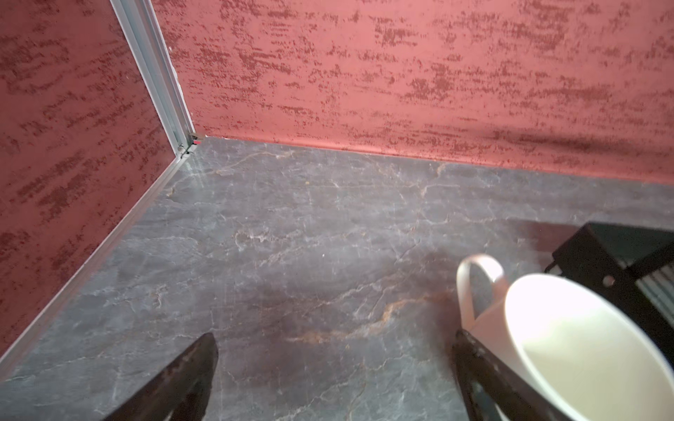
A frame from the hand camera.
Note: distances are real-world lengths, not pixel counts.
The point at x=245, y=40 lies at a distance from the point at x=435, y=317 of about 0.431 m.
The distance between the camera and the point at x=435, y=317 comes out to 0.240 m.
Measured from the camera, the closer of the point at x=359, y=97 and the point at x=356, y=398 is the point at x=356, y=398.
The distance between the lens and the point at x=372, y=107 is 0.408 m.
A string stretched from the point at x=356, y=398 to the point at x=359, y=97 would measure 0.381 m.
The point at x=295, y=358 is at a depth of 0.207 m.
